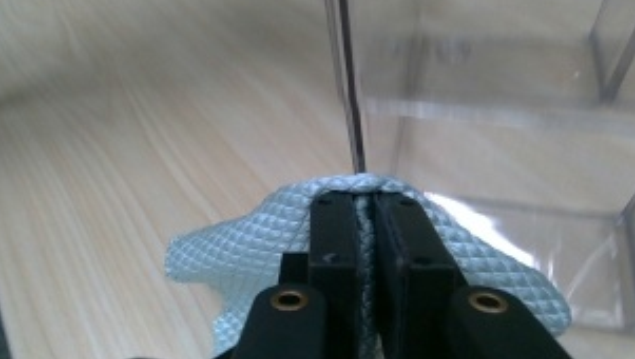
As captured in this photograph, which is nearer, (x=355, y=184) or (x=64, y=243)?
(x=355, y=184)

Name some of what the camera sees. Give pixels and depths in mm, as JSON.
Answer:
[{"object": "light-blue cloth", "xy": [292, 235], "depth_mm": 106}]

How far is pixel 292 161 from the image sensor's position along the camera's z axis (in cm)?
19.2

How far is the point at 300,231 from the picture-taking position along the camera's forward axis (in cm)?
10.5

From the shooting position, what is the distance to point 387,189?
113 millimetres

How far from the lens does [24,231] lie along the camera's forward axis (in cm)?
18.6

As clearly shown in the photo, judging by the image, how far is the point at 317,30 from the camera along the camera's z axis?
253 mm

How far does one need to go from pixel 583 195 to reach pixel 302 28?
16.4cm

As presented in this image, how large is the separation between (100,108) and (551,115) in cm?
21.1

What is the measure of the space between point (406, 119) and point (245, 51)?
0.328ft

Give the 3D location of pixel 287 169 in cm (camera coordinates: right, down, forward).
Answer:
(-1.2, -0.4, 18.9)

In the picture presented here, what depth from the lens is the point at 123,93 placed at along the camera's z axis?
0.238m

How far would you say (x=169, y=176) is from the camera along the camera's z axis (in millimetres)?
196

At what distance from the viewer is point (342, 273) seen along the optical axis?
0.073 meters

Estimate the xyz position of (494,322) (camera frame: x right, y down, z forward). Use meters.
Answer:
(0.024, 0.019, 0.062)

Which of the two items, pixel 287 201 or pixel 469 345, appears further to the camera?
pixel 287 201

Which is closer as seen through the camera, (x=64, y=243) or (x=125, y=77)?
(x=64, y=243)

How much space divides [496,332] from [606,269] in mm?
110
